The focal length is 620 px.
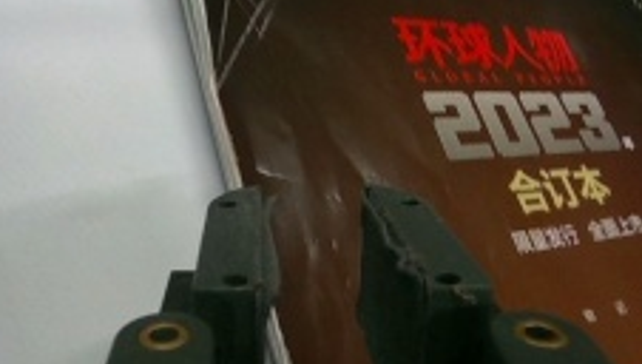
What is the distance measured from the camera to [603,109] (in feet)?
0.743

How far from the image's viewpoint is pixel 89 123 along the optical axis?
0.138 m

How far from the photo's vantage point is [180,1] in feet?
0.550

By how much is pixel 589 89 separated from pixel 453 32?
0.191 ft

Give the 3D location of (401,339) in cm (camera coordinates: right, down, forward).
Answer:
(1.0, 2.1, 8.2)

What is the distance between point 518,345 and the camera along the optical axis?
2.75 inches

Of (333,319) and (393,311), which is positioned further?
(333,319)

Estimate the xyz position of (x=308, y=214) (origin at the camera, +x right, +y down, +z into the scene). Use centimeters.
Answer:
(-0.3, 0.8, 14.2)

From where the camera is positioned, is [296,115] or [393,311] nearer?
[393,311]

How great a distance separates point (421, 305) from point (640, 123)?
19.1cm

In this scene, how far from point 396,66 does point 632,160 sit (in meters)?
0.093

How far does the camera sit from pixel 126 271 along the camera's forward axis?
4.94 inches

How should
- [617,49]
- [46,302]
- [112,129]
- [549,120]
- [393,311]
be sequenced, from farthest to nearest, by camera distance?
[617,49] > [549,120] > [112,129] > [46,302] > [393,311]

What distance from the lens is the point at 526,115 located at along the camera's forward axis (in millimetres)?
204

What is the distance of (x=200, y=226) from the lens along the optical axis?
0.456 feet

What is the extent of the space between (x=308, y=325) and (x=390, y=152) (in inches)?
2.46

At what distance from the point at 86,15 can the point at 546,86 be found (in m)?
0.151

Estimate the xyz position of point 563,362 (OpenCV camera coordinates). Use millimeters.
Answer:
(25, 19, 67)

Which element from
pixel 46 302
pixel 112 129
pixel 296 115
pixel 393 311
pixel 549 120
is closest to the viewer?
pixel 393 311

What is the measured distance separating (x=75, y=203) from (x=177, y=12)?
6.5cm

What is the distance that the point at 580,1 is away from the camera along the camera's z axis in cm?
25.6

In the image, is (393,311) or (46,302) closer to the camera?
(393,311)

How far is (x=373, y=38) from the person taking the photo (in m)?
0.188
